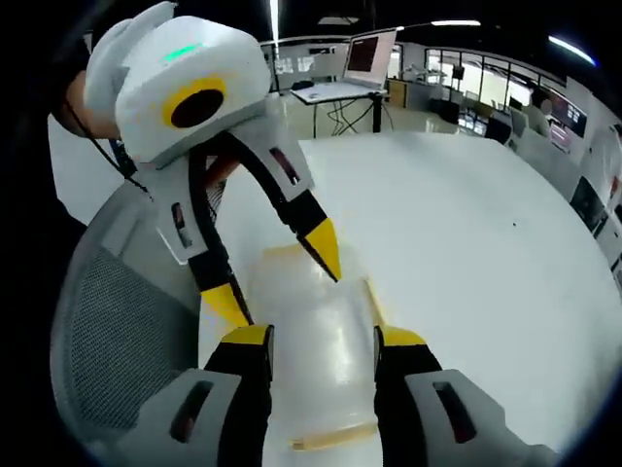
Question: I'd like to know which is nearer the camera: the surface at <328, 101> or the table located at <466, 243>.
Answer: The table located at <466, 243>.

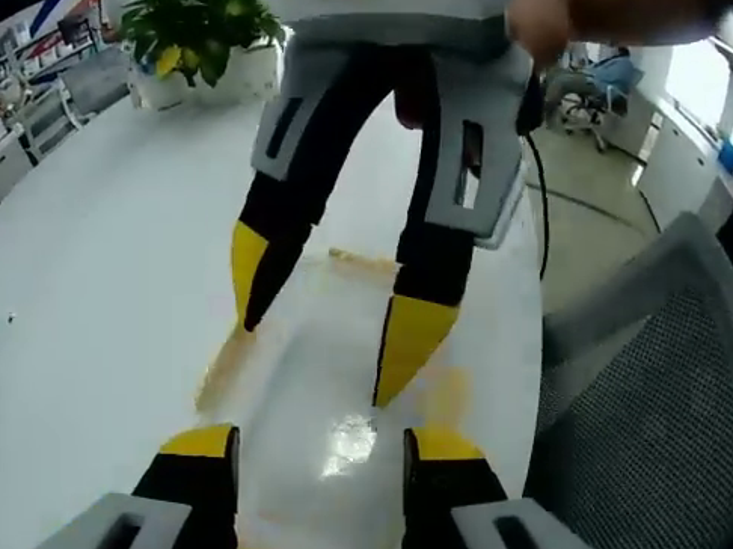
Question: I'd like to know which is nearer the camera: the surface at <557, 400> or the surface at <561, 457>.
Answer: The surface at <561, 457>.

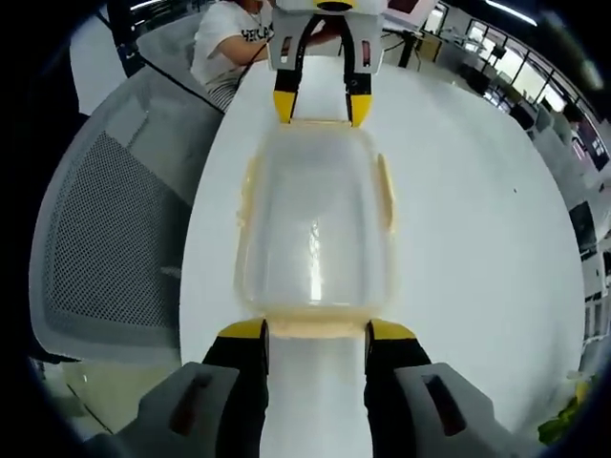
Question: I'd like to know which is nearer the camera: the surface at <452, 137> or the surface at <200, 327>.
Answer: The surface at <200, 327>.

